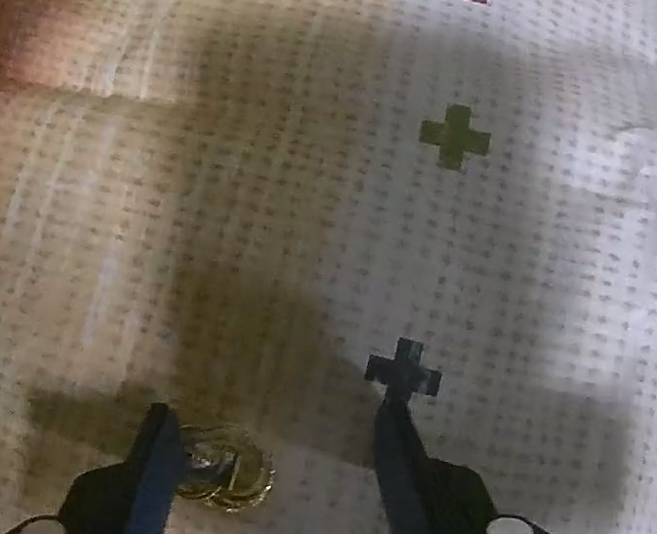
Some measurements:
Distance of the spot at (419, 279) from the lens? Looks like 12.8 centimetres.
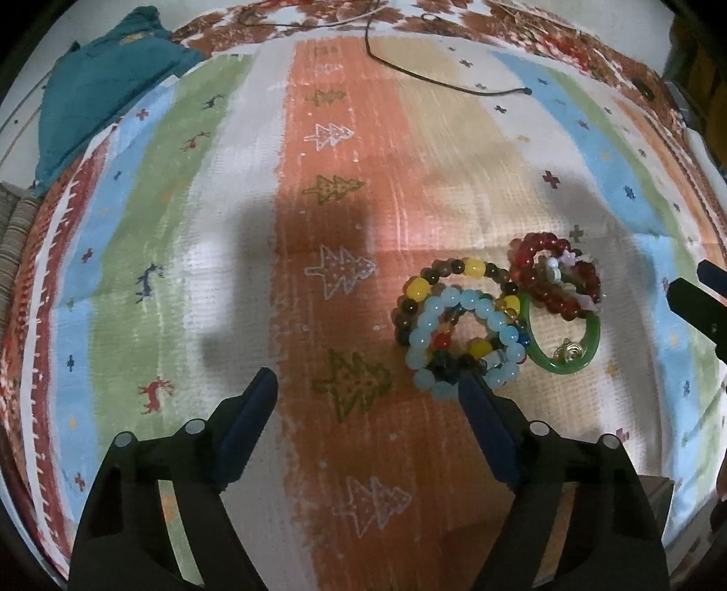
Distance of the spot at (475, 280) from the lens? Looks like 16.6 centimetres.
